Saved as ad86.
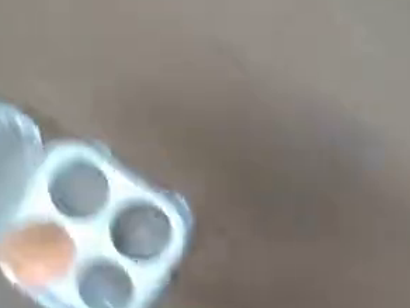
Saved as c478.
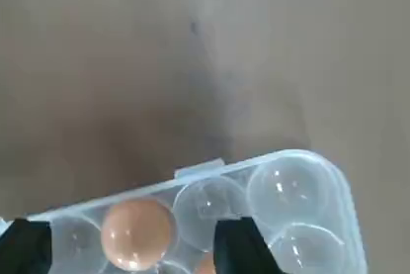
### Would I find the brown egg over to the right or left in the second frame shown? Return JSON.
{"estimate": "left"}

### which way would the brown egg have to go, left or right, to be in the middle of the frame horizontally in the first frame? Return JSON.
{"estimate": "right"}

